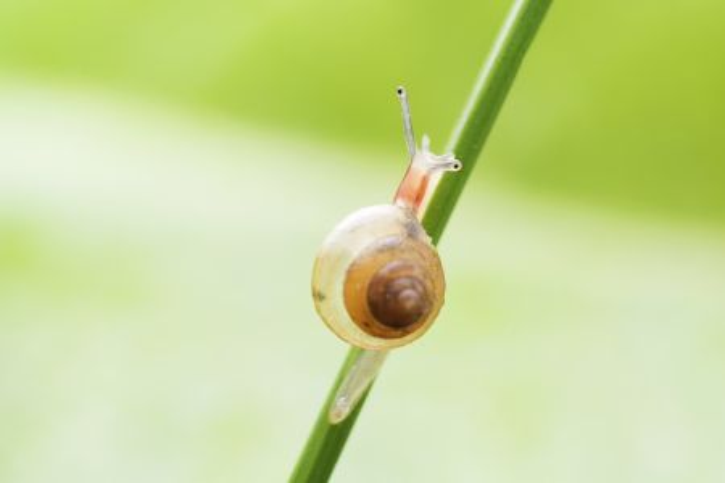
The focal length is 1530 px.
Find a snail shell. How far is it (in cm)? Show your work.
Location: (379, 279)
Endpoints: (376, 348), (381, 205)
Apparent span = √((381 - 376)² + (348 - 205)²) = 143 px
Real span ≈ 1.3 cm
Depth = focal length × real span / apparent span = 1530 × 1.3 / 143 = 13.9 cm
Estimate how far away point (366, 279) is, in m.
0.134
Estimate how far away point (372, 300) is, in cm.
13.2
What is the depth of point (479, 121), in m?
0.109
